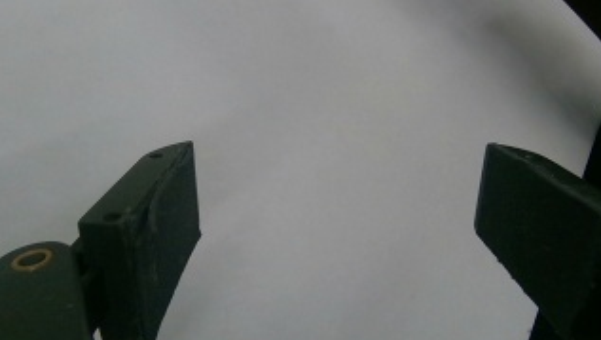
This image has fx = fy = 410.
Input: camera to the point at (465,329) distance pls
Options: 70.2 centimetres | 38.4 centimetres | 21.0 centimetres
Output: 21.0 centimetres
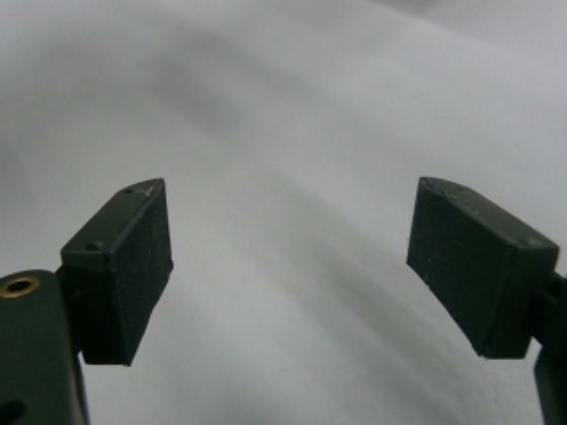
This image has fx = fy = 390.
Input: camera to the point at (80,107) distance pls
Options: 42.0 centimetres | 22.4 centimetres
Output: 22.4 centimetres
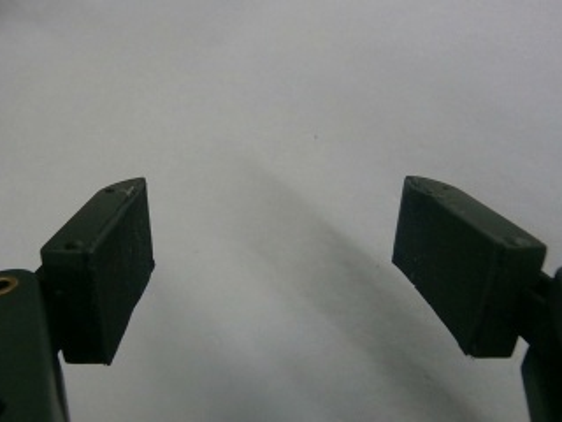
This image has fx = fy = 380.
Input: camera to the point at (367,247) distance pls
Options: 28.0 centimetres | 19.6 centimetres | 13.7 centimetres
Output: 13.7 centimetres
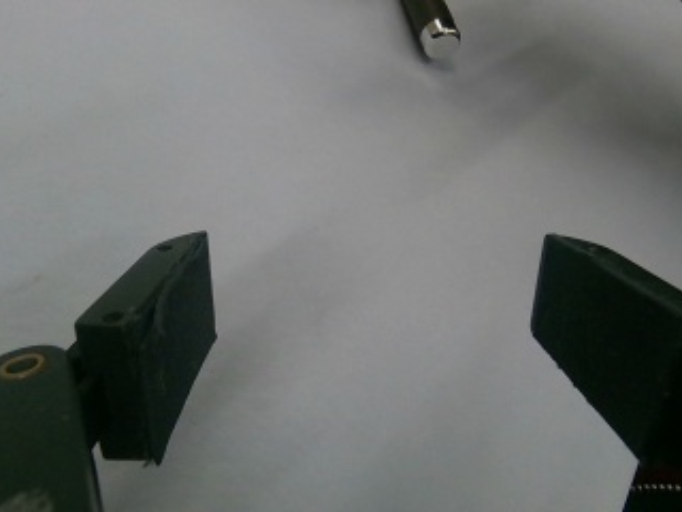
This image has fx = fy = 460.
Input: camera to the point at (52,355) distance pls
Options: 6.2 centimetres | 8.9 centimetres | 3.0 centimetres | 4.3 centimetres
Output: 6.2 centimetres
